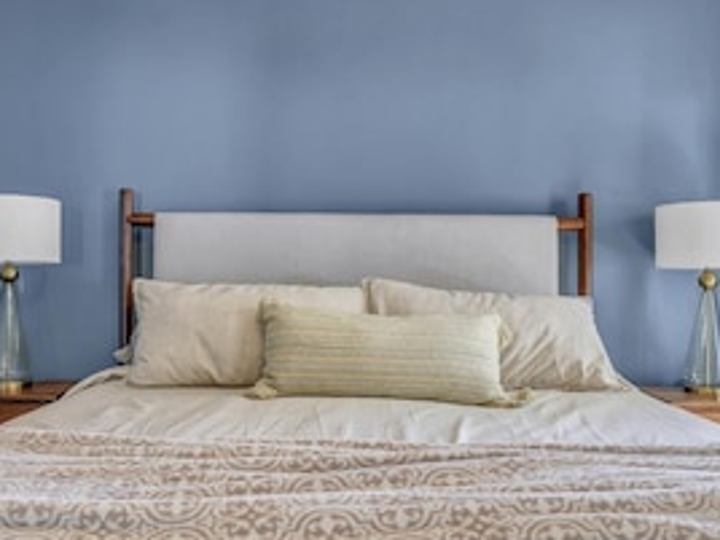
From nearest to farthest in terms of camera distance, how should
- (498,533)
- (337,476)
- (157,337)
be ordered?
(498,533), (337,476), (157,337)

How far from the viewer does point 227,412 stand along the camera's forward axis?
225 centimetres

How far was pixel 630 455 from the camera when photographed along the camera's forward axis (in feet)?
5.43

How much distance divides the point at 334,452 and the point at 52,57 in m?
2.53

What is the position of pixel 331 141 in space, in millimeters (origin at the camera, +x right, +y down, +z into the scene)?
(-119, -543, 3403)

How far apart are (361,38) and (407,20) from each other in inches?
8.2

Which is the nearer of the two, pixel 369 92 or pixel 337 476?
pixel 337 476

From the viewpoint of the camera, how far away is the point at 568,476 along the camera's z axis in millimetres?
1472

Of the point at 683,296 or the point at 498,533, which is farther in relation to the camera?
the point at 683,296

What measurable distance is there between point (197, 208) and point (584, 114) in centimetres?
169

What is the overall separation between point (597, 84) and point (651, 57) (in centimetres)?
25

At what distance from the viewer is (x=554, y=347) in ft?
9.11

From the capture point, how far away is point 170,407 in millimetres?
2332

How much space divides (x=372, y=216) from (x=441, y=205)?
325 millimetres

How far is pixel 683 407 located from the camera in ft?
9.44

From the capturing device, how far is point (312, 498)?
4.26 feet

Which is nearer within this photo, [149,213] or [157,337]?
[157,337]

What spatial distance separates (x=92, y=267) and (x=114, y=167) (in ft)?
1.42

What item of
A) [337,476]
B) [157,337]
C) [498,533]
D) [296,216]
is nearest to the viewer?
[498,533]

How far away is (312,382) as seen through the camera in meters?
2.46

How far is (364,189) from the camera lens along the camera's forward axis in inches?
134

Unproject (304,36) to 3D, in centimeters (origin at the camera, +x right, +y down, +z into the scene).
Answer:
(-23, -98, 340)

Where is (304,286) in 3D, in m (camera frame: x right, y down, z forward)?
(-0.22, 0.07, 3.15)
